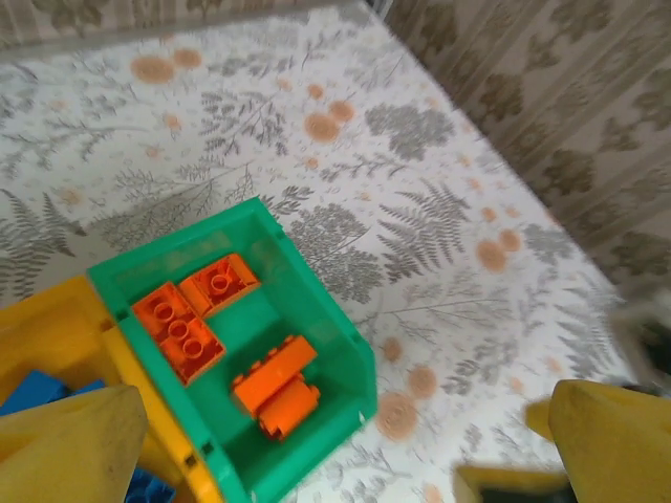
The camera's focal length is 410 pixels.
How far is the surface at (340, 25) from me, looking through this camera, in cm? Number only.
55.1
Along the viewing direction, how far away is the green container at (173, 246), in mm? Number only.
261
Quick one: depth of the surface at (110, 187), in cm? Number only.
34.3
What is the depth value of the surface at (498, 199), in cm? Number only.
50.7
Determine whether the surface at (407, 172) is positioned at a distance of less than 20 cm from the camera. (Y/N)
N
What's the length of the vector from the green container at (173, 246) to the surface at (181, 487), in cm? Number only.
15.7
